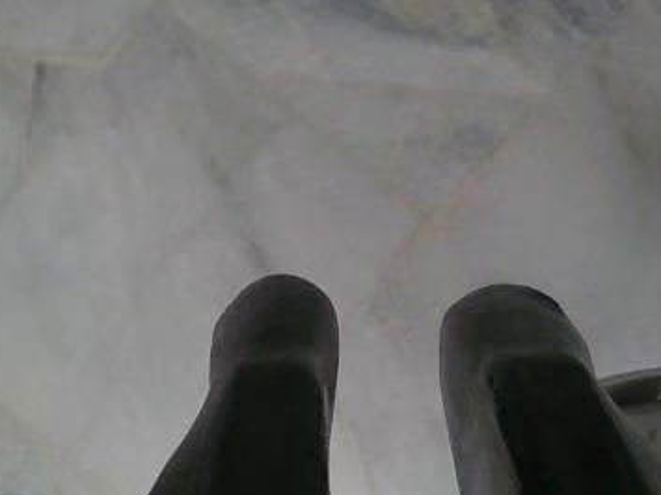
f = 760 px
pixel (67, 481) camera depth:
27 inches
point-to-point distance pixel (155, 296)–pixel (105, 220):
3 inches
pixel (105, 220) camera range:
27 inches
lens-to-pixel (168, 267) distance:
26 inches
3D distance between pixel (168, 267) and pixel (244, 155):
5 inches
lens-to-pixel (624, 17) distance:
24 inches
